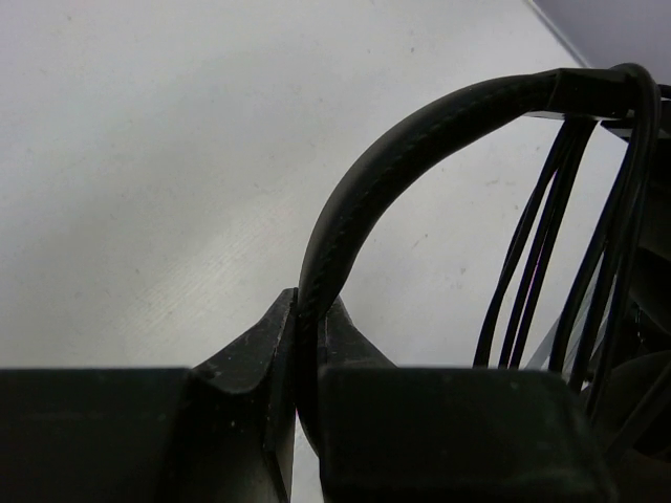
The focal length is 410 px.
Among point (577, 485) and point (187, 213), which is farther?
point (187, 213)

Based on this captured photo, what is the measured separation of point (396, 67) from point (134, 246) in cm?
30.5

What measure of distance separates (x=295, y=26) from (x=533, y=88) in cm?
34.9

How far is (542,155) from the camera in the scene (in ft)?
1.49

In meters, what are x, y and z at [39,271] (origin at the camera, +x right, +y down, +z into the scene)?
(-0.199, 0.011, 0.281)

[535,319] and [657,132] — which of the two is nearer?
[657,132]

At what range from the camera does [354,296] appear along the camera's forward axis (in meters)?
0.35

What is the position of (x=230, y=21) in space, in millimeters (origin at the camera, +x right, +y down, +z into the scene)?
(-89, -213, 371)

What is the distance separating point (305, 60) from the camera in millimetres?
386

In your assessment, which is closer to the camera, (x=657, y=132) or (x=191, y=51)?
(x=657, y=132)

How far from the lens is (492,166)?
42.7 cm

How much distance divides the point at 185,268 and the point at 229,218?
0.05 meters

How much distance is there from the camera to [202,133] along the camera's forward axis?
33.9cm

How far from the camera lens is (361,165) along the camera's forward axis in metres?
0.11

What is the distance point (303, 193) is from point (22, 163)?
209 millimetres

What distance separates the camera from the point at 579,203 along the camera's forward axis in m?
0.45

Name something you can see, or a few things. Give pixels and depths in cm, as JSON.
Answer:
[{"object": "black over-ear headphones", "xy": [482, 100], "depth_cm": 10.1}, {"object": "white tabletop", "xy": [157, 157], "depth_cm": 32.4}]

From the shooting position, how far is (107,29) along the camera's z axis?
33.4cm
